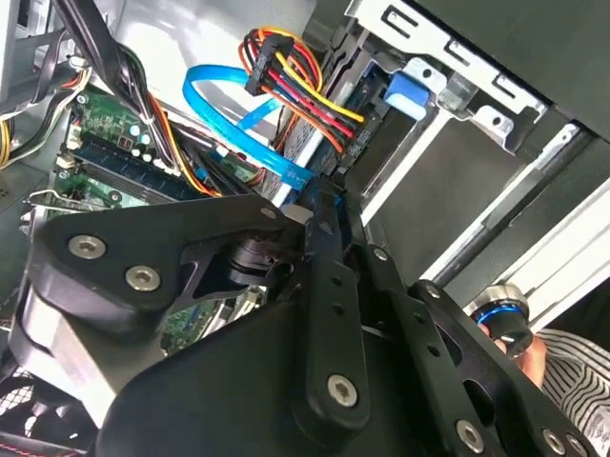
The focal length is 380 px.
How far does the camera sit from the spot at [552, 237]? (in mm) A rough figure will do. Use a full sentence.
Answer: In camera coordinates, the spot at [552, 237] has a depth of 379 mm.
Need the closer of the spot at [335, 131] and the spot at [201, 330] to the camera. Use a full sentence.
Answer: Between the spot at [335, 131] and the spot at [201, 330], the one that comes first in depth is the spot at [335, 131].
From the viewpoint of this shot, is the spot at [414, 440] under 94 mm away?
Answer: yep
